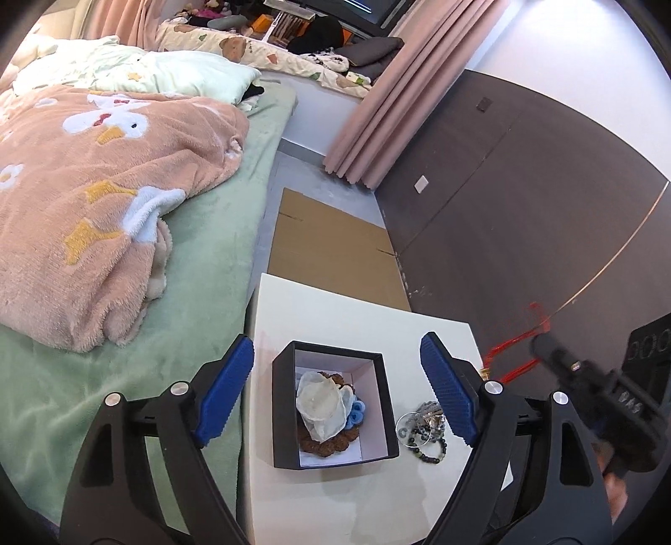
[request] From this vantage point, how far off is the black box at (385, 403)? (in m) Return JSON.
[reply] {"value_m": 0.233}
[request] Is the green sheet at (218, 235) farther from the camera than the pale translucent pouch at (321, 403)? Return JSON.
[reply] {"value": true}
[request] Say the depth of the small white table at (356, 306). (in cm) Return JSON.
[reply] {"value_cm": 38.2}
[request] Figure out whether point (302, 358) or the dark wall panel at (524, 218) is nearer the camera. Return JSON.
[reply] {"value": "point (302, 358)"}
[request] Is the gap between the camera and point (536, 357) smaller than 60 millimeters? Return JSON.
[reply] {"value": false}
